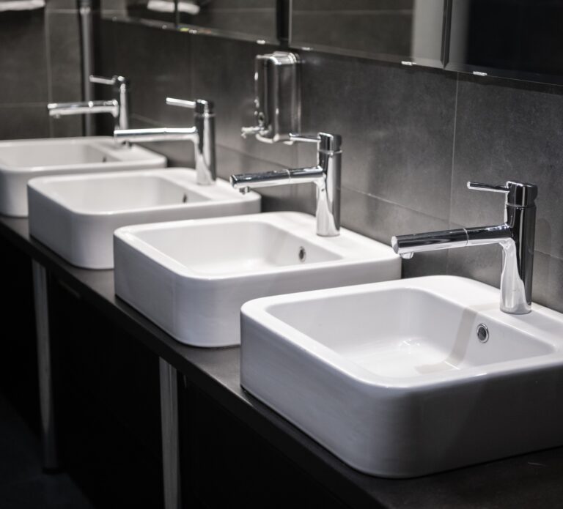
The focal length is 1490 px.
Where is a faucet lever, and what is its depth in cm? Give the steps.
Pixel: (511, 192)
Edge pixels: (467, 184), (536, 196)
Size in pixels = √((536 - 467)² + (196 - 184)²) = 70 px
Physical size ≈ 10.3 cm
Depth = focal length × physical size / size in pixels = 1490 × 10.3 / 70 = 219.2 cm
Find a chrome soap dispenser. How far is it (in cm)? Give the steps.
Pixel: (276, 97)
Edge pixels: (273, 142), (279, 51)
Size in pixels = √((279 - 273)² + (142 - 51)²) = 91 px
Physical size ≈ 17.2 cm
Depth = focal length × physical size / size in pixels = 1490 × 17.2 / 91 = 281.6 cm
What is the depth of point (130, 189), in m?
3.140
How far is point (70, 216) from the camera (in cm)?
272.4
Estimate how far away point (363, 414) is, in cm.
194.0
